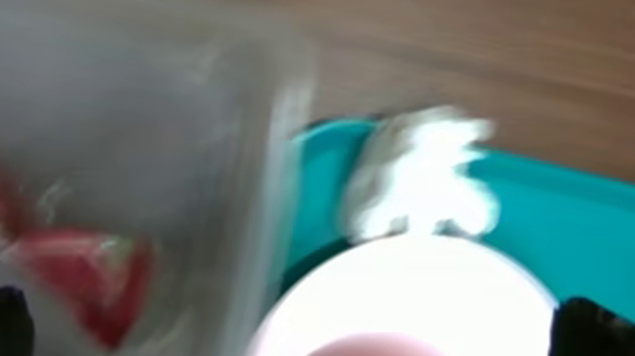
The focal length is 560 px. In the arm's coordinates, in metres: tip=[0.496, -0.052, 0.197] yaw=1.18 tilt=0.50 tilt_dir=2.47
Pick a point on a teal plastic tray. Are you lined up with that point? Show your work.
Teal plastic tray: at (618, 242)
Where the gripper would land: (236, 193)
Gap right in the image ≈ 0.222 m
Gap up in the image ≈ -0.031 m
Image right, in the arm's axes = (cos(yaw), sin(yaw)) = (cos(1.18), sin(1.18)) = (0.381, 0.925)
Image up, in the arm's axes = (-sin(yaw), cos(yaw)) = (-0.925, 0.381)
Move = gap right × image right + gap up × image up = 0.222 × (0.381, 0.925) + (-0.031) × (-0.925, 0.381) = (0.113, 0.194) m
Target = tip + move = (0.496, -0.052) + (0.113, 0.194) = (0.609, 0.142) m
Length of the move = √(0.113² + 0.194²) = 0.225 m
Lined up (within 0.02 m)? 0.225 ≥ 0.02, so no
